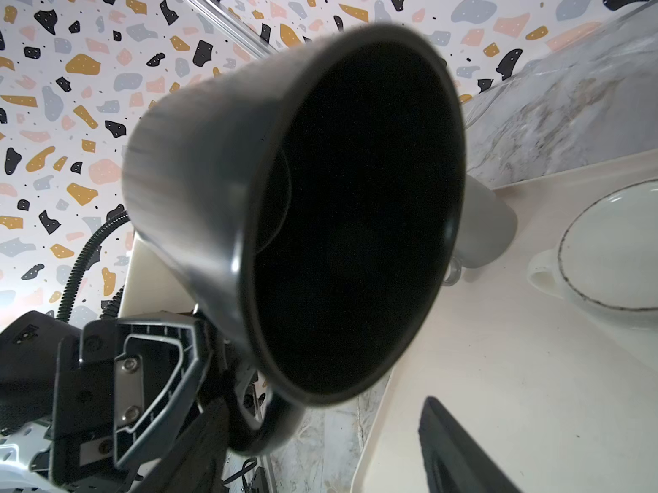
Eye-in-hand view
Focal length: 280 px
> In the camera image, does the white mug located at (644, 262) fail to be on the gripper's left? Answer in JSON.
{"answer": "yes"}
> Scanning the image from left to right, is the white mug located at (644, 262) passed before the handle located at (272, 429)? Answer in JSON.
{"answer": "no"}
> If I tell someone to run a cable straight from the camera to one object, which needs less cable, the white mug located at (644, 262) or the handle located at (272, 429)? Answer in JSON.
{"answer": "the handle"}
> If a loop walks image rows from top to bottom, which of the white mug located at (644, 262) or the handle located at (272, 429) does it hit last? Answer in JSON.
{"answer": "the handle"}
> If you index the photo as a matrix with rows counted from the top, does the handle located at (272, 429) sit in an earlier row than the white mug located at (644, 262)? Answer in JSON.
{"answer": "no"}
